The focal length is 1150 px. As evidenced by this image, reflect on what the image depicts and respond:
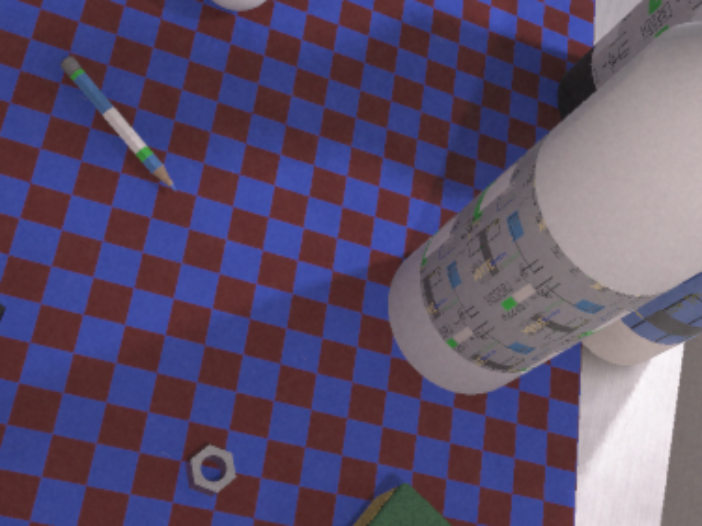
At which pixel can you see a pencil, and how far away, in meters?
(116,120), 0.585 meters

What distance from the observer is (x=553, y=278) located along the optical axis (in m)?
0.487

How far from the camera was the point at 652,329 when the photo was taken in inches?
23.97

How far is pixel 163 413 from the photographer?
0.546 meters

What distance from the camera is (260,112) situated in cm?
62.7

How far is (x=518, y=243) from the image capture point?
0.494 meters

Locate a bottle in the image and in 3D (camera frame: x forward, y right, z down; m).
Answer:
[645,185], at (0.420, 0.110, -0.029)
